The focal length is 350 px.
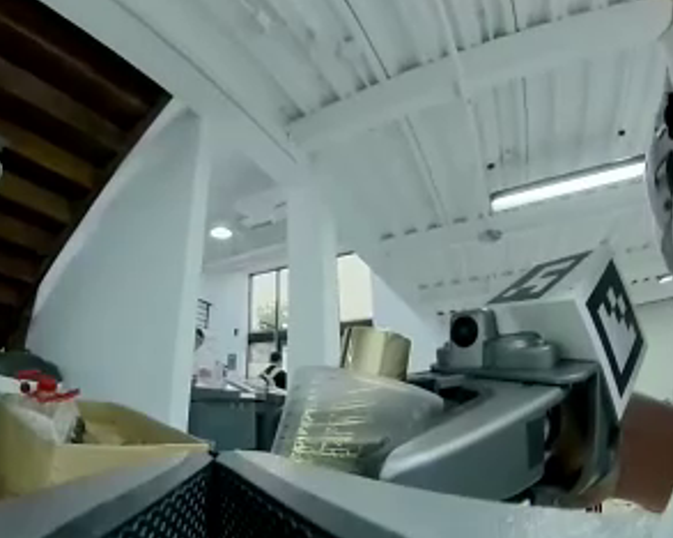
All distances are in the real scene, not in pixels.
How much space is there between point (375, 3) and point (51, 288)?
2.675 metres

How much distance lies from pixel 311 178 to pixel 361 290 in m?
2.707

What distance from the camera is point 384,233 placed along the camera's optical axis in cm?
375.9

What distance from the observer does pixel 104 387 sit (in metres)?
1.326

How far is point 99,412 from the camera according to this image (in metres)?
1.108

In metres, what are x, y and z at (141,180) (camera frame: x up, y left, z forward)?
(0.537, 1.092, 1.748)

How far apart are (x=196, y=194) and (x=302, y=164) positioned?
2.827 feet

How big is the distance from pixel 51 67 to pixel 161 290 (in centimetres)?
124.0

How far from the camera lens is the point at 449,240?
3681 mm

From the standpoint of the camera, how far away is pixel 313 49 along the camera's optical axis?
1.681 m

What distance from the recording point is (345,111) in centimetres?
198.6

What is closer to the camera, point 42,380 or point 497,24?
point 42,380

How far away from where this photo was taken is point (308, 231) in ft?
7.246

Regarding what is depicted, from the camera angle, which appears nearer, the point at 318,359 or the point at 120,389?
the point at 120,389

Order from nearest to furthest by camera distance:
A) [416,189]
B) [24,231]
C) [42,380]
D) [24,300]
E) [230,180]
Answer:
1. [42,380]
2. [24,231]
3. [24,300]
4. [230,180]
5. [416,189]

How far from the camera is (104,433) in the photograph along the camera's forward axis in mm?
1010

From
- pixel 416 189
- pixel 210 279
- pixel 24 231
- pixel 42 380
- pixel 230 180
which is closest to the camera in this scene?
pixel 42 380

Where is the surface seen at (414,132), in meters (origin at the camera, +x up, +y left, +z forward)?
(0.921, -0.557, 2.386)

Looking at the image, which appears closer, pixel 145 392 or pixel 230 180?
pixel 145 392

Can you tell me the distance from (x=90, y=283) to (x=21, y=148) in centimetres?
86.4

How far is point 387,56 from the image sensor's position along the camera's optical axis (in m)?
1.797

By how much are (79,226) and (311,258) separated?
4.835 ft

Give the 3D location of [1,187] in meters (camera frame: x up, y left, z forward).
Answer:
(0.486, 1.732, 1.256)
